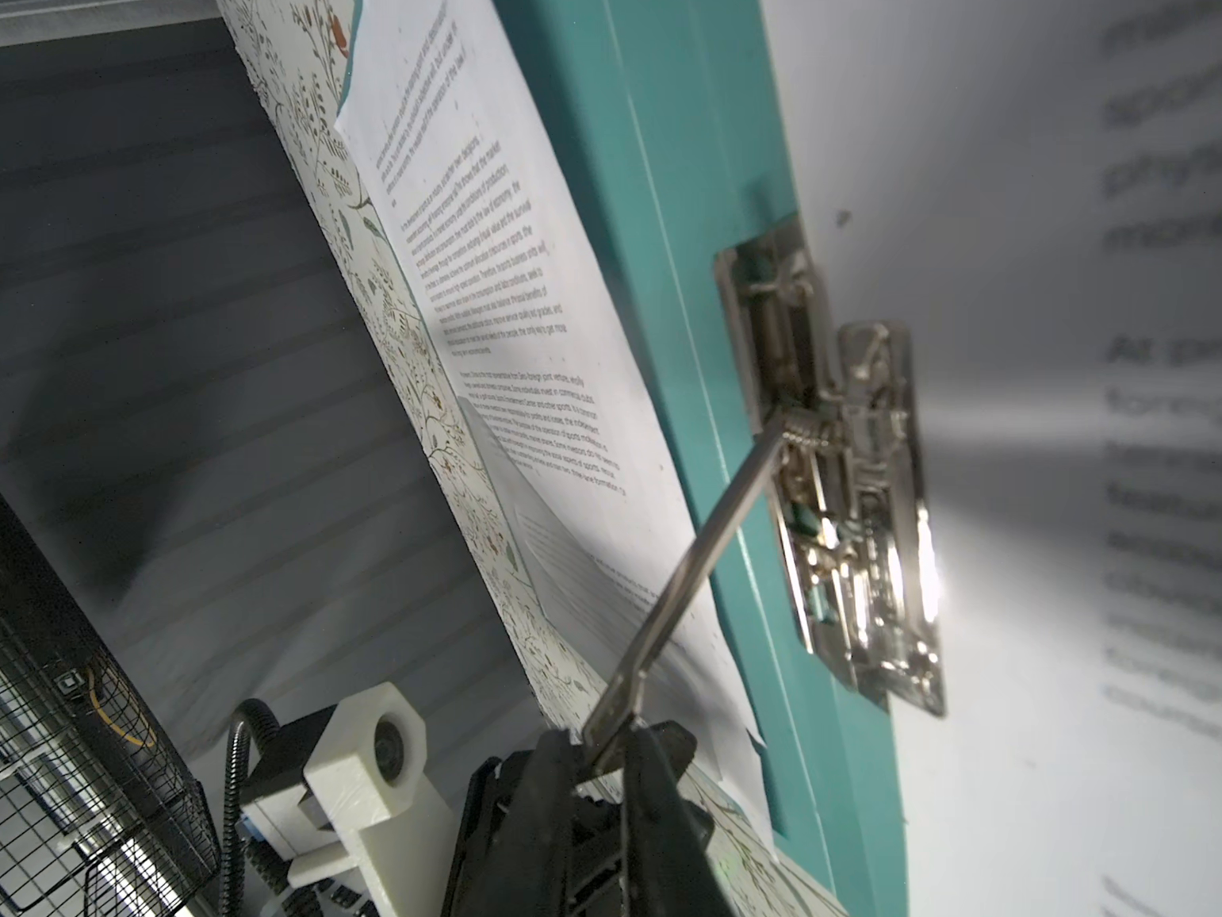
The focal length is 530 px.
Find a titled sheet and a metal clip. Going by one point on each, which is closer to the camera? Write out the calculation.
Titled sheet: pixel (1093, 175), depth ≈ 5.3 cm
Metal clip: pixel (849, 493), depth ≈ 9.4 cm
Comparison: 5.3 < 9.4
Closer: titled sheet
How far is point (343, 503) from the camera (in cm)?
54.6
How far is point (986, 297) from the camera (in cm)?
6.5
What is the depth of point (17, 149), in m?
0.413
